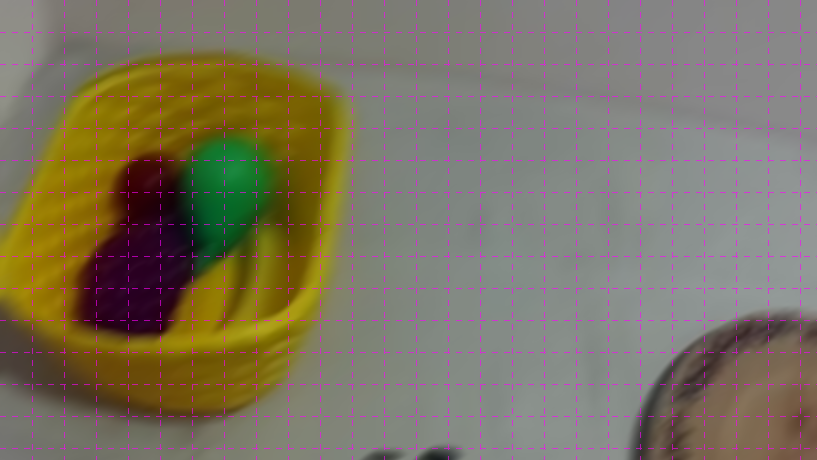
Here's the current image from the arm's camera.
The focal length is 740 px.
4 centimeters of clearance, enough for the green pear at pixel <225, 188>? No.
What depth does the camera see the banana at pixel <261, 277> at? 49.8 centimeters.
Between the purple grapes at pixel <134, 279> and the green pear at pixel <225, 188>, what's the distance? 8.4 centimeters.
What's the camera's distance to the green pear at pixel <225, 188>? 46.6 centimeters.
